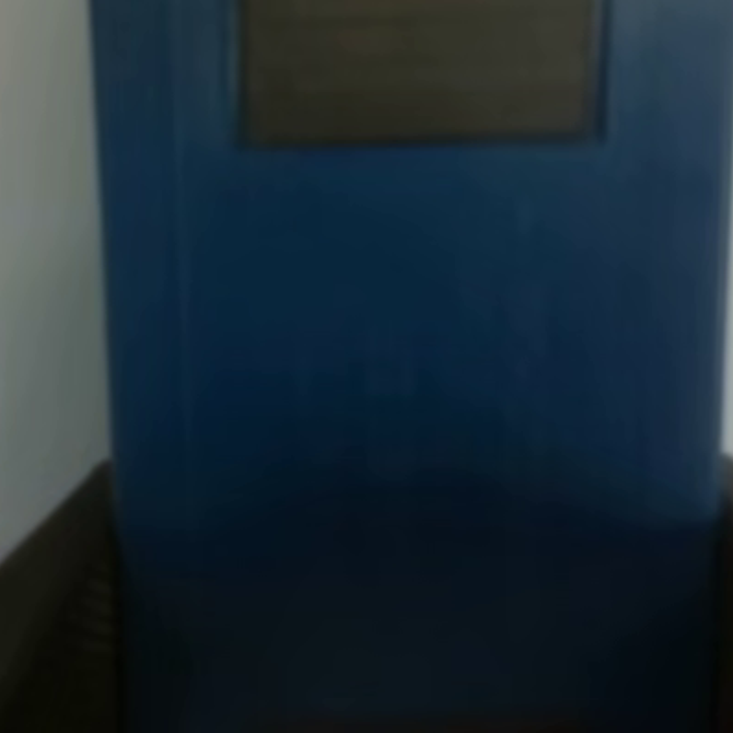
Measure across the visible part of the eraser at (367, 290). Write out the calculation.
True size ≈ 5.2 cm
Edge pixels: (107, 290), (724, 290)
Apparent size = 724 − 107 = 617 px
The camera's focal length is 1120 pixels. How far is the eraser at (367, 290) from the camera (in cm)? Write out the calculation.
Distance = focal length × true size / apparent size = 1120 × 5.2 / 617 = 9.4 cm
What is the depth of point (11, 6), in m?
0.14
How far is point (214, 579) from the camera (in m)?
0.10
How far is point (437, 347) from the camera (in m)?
0.10
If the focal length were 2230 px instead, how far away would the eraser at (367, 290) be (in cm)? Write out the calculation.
Distance = focal length × true size / apparent size = 2230 × 5.2 / 617 = 18.8 cm
